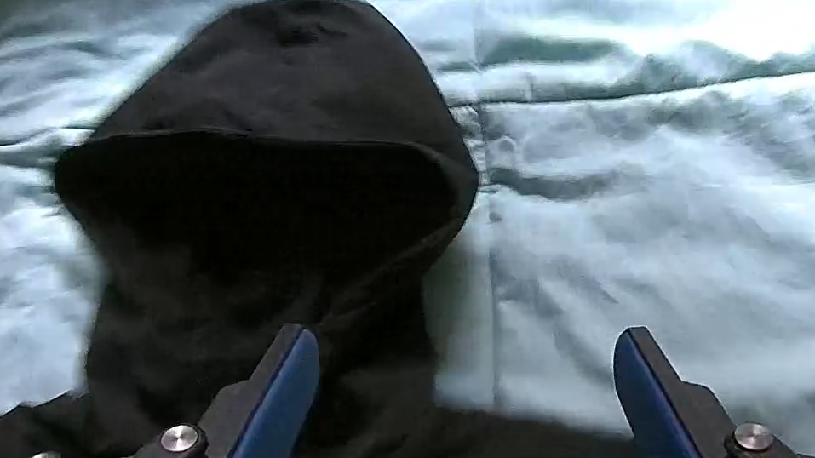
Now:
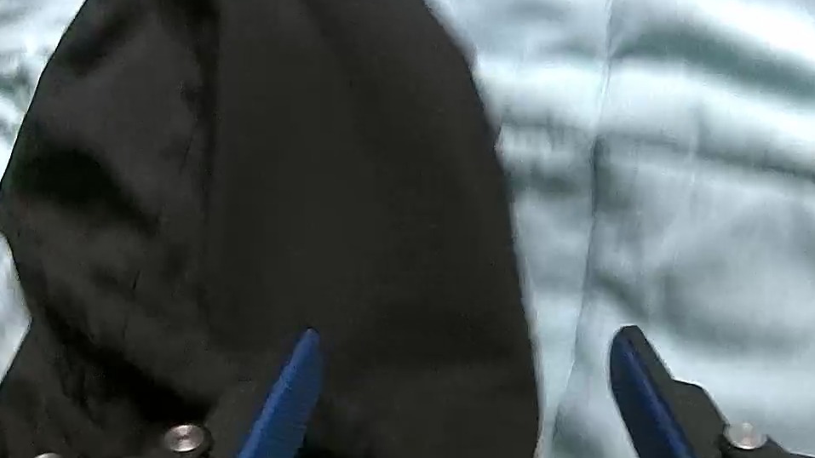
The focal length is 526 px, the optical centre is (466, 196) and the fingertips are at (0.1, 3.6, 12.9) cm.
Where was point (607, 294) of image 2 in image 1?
[502, 187]
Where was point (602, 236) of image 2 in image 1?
[490, 151]
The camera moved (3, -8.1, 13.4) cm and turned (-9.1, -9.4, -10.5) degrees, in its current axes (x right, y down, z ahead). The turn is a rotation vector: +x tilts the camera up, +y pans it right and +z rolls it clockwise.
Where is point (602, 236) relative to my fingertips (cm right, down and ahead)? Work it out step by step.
Same point in image 1: (490, 151)
Lens distortion: small
With the camera's turn undone = (490, 151) rotated by (9.1, 9.4, 10.5) degrees = (596, 77)
Shift in y = 77 - 236 = -159 px
Pixels from centre = 77 - 196 = -119 px
Depth = (focal length × move down - pixels from centre × move ahead) / shift = (526 × (-8.1) - (-119) × 13.4) / (-159) = (-4260.6 - (-1594.6)) / (-159) = -2666 / (-159) = 16.8 cm
Right of the camera = (x - centre x) × depth / focal length = (602 - 466) × 16.8 / 526 = 4.3 cm
Down from the camera = (y - centre y) × depth / focal length = (236 - 196) × 16.8 / 526 = 1.3 cm
Offset = (right, down, depth) - fingertips = (4.3, 1.3, 16.8) - (0.1, 3.6, 12.9) = (4.2, -2.3, 3.9) cm
Is that point where the fingertips would close? no
